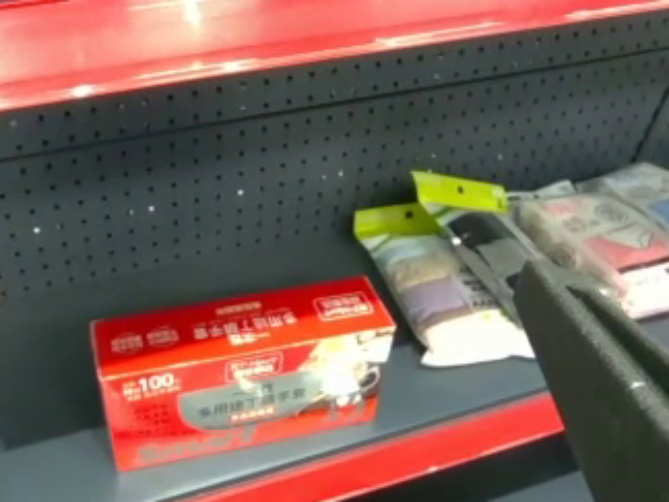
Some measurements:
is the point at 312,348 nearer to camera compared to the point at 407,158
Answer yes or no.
Yes

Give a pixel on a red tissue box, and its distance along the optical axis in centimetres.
242,364, 52 cm

